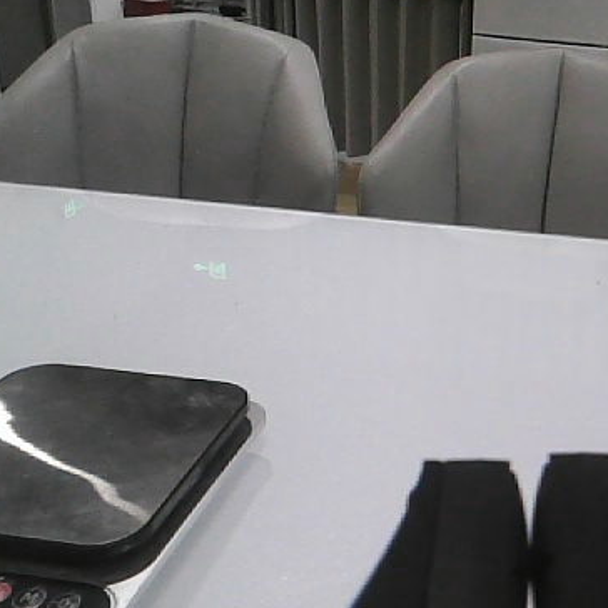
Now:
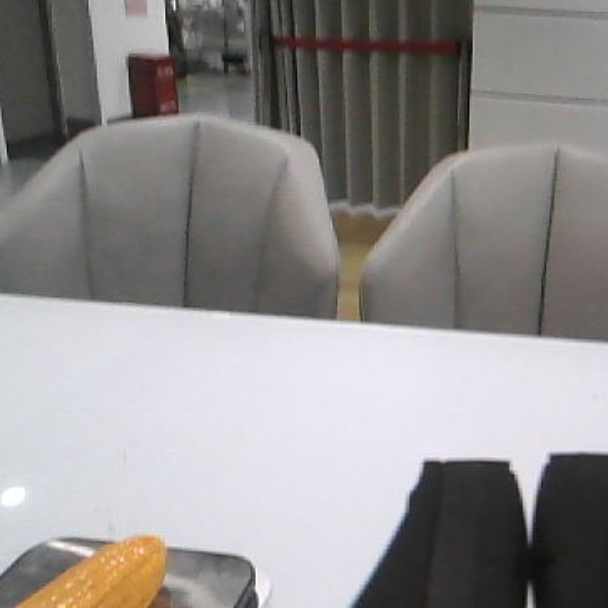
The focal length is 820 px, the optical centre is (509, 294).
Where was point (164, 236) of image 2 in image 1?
[158, 138]
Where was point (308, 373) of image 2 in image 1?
[304, 253]
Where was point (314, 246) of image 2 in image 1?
[312, 148]
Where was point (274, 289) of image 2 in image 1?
[270, 193]
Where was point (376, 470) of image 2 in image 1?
[374, 334]
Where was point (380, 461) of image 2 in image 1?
[378, 328]
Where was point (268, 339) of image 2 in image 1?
[263, 225]
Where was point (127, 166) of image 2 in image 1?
[120, 63]
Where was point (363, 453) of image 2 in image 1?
[360, 320]
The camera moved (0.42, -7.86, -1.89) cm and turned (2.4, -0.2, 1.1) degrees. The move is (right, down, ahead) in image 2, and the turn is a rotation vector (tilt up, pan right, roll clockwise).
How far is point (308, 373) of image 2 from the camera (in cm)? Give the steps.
Same point in image 1: (304, 253)
Lens distortion: small
Without the rotation = (304, 253) rotated by (-2.4, 0.2, -1.1) degrees = (307, 291)
Disparity in y = 291 − 373 = -82 px
Pixels from centre = 291 − 294 = -3 px
Depth = (focal length × move down − pixels from centre × move ahead) ÷ disparity = (820 × (-7.86) − (-3) × (-1.89)) ÷ (-82) = (-6445.2 − 5.67) ÷ (-82) = -6450.87 ÷ (-82) = 78.7 cm
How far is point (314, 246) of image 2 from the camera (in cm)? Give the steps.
Same point in image 1: (312, 148)
Lens distortion: small
Without the rotation = (312, 148) rotated by (-2.4, 0.2, -1.1) degrees = (314, 187)
Disparity in y = 187 − 246 = -59 px
Pixels from centre = 187 − 294 = -107 px
Depth = (focal length × move down − pixels from centre × move ahead) ÷ disparity = (820 × (-7.86) − (-107) × (-1.89)) ÷ (-59) = (-6445.2 − 202.23) ÷ (-59) = -6647.43 ÷ (-59) = 112.7 cm
